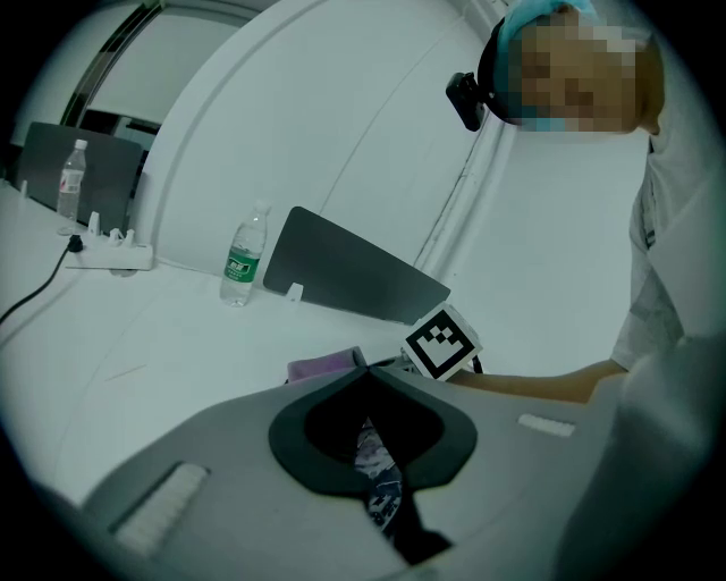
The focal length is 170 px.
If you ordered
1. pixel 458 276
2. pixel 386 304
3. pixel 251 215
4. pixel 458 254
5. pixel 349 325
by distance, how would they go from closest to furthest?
1. pixel 251 215
2. pixel 349 325
3. pixel 386 304
4. pixel 458 254
5. pixel 458 276

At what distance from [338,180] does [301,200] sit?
13.9 cm

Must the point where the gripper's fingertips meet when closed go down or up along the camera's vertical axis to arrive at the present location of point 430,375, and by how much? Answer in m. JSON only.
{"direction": "down", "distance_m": 0.032}

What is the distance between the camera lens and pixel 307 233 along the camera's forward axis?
420mm

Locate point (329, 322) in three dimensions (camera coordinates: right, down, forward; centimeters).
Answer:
(-10.7, 10.3, 48.0)

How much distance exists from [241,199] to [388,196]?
50.3 cm

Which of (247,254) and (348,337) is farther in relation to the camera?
(348,337)

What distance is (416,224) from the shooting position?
28.67 inches

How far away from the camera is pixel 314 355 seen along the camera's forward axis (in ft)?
1.068

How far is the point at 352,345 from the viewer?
16.83 inches

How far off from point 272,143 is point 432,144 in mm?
633

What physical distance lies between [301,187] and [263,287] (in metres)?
0.325

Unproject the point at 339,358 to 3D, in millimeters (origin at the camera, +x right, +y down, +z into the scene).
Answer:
(-38, 101, 230)

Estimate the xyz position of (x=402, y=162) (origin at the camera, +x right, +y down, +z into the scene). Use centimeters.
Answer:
(13.8, -48.3, 57.0)

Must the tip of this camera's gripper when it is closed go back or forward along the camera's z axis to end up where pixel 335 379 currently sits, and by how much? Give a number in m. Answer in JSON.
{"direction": "back", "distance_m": 0.022}

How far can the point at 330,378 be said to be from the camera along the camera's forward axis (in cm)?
9.0

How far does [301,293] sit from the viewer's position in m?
0.476

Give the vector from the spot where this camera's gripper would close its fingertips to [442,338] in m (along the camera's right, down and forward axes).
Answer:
(0.068, -0.002, 0.049)

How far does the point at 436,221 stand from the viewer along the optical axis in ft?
2.534

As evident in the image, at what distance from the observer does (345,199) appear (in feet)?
1.778

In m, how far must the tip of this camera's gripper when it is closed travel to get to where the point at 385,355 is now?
0.377

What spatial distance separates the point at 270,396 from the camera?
0.210ft

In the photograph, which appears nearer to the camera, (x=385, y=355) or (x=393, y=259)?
(x=385, y=355)

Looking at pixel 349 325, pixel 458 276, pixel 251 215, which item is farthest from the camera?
pixel 458 276

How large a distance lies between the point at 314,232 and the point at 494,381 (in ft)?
1.527

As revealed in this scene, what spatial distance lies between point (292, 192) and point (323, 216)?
4.98 inches

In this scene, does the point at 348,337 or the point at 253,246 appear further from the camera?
the point at 348,337
